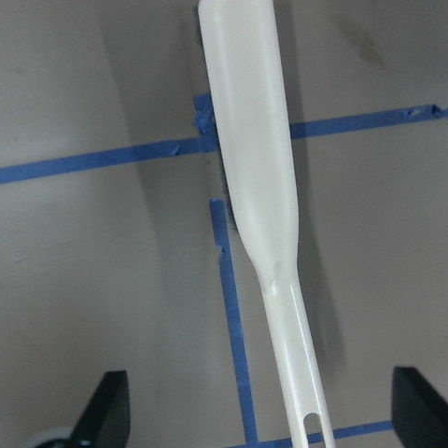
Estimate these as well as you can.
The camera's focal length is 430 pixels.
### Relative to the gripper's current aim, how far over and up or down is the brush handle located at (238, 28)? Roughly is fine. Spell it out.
Left: six millimetres and up: one hundred forty-nine millimetres.

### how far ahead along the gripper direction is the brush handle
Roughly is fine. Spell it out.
Seventy-three millimetres.

